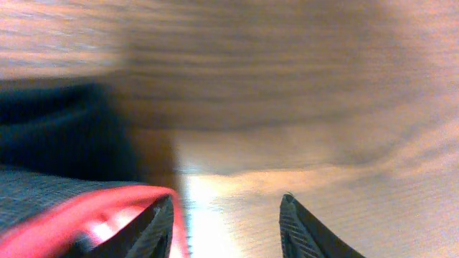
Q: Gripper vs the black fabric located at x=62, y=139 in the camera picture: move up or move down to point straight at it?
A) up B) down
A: A
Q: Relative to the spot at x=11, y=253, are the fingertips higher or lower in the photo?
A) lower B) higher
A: B
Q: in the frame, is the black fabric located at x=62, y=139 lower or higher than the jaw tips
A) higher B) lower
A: A
